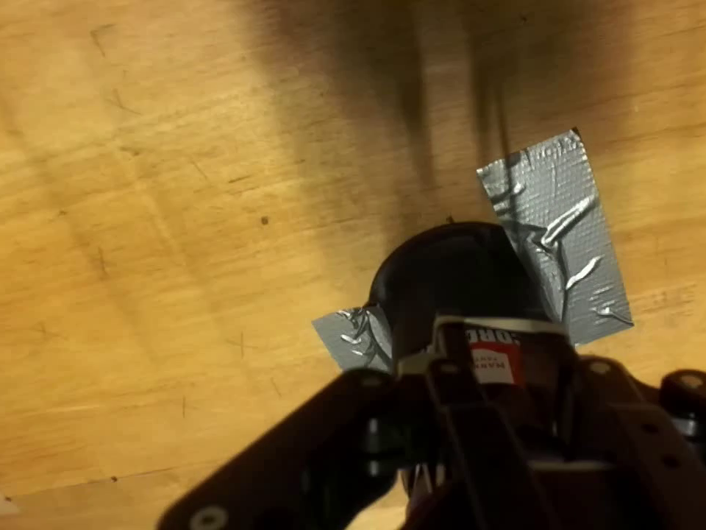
Input: Which sits closer to the camera, the surface at (534,395) or the surface at (134,221), in this frame?
Output: Looking at the surface at (534,395) and the surface at (134,221), the camera sits closer to the surface at (534,395).
